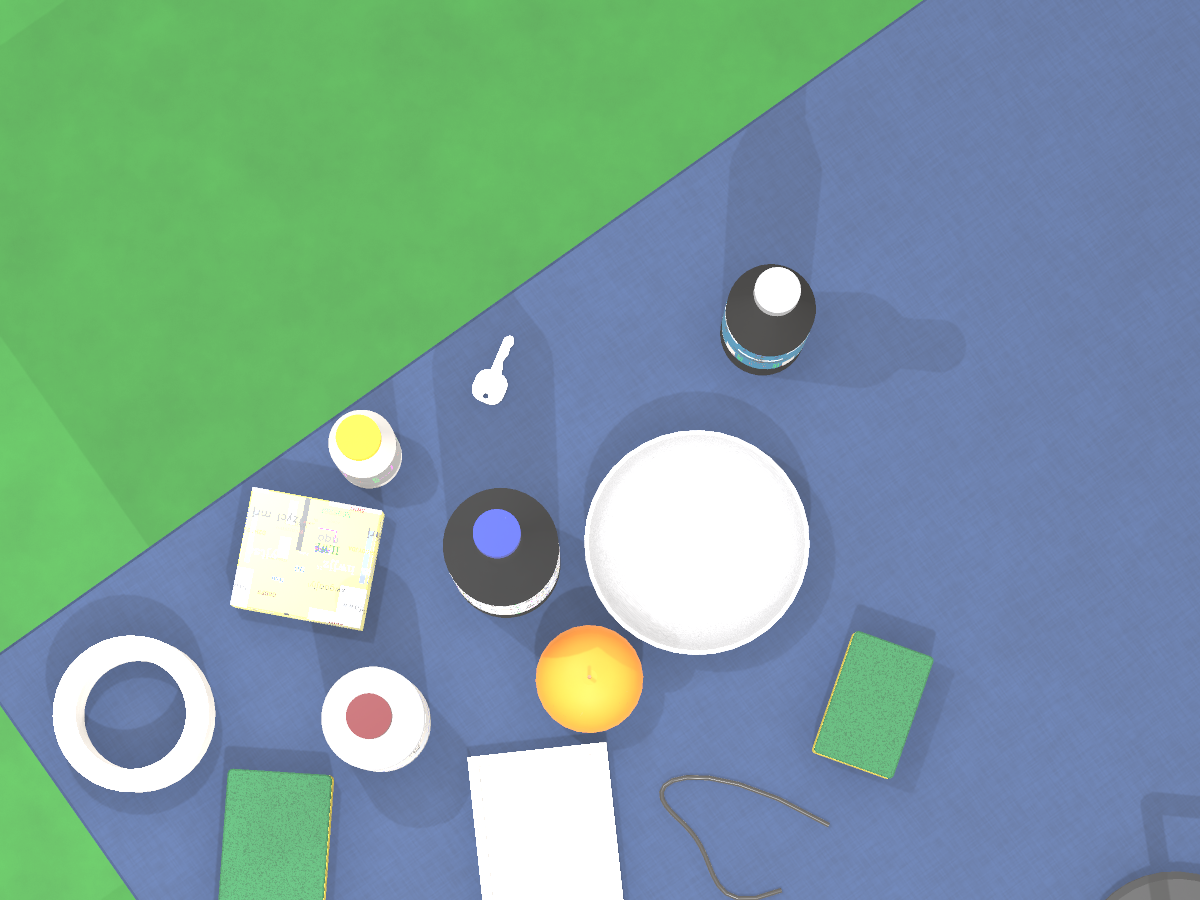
Estimate the distance from the camera to point (676, 163). Measure in feet.
About 12.2 feet.
Could you work out the distance between the box at (307, 558) and the bowl at (696, 542) (feet)?
About 0.9 feet.
How much distance separates the camera from the bowl at (696, 542) (feet)?
About 9.3 feet.
Checking: how far is the key at (493, 377) from point (625, 64) (feet)?
About 3.1 feet.
What's the depth to point (625, 64) (feet)?
About 12.3 feet.
Between point (676, 163) and point (238, 274), how far is it (feet)?
About 1.4 feet.
Find the distance between point (26, 435) and point (99, 797). Measure in feet.
About 3.1 feet.
the key at (493, 377) or point (26, 435) nearer to camera
The key at (493, 377).
